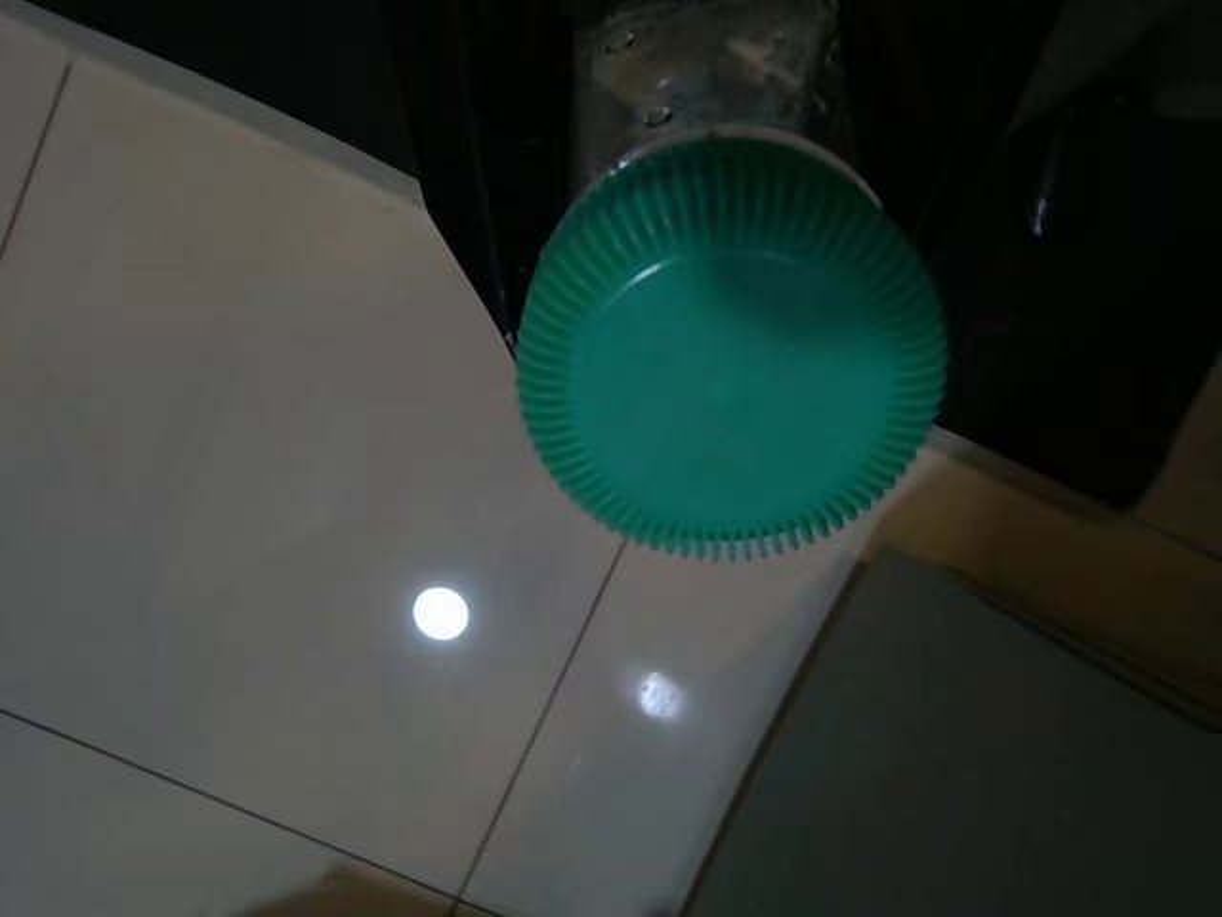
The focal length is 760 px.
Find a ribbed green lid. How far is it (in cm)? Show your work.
Location: (732, 344)
Edge pixels: (566, 489), (882, 216)
Span in pixels = √((882 − 566)² + (489 − 216)²) = 418 px
Actual span ≈ 3.7 cm
Distance from the camera = focal length × actual span ÷ span in pixels = 760 × 3.7 ÷ 418 = 6.7 cm
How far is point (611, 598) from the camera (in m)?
0.634
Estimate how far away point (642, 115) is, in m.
0.074
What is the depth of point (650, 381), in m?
0.065
